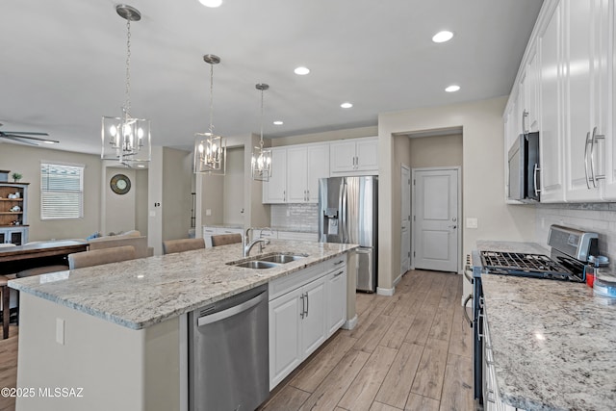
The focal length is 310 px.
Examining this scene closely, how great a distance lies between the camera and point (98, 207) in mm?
8508

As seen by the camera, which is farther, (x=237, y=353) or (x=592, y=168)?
(x=237, y=353)

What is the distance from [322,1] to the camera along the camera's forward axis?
2037 mm

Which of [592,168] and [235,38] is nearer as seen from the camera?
[592,168]

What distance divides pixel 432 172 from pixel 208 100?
424cm

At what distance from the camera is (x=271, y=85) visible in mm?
3486

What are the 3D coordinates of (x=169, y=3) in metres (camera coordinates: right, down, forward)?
(-0.93, -1.36, 2.06)

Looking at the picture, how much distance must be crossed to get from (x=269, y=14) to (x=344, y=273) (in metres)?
2.35

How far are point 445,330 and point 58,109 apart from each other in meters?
5.83

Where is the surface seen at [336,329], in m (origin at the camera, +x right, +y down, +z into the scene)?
(0.27, 1.20, 2.98)

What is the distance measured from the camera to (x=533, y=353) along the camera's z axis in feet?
2.84

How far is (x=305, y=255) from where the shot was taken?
2773 mm

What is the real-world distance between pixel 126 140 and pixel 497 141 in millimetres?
3951

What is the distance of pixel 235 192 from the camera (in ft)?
22.1

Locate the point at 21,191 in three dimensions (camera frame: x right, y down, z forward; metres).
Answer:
(-6.25, -0.32, 6.72)

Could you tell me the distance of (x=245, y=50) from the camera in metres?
2.70

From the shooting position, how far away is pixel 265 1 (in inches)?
80.3

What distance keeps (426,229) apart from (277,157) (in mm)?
3242

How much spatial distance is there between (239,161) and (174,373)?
5618mm

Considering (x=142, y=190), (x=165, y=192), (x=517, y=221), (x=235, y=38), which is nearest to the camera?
(x=235, y=38)

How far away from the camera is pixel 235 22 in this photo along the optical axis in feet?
7.48

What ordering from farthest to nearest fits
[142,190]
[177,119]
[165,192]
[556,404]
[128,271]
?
[142,190]
[165,192]
[177,119]
[128,271]
[556,404]

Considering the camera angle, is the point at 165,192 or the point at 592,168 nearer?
the point at 592,168
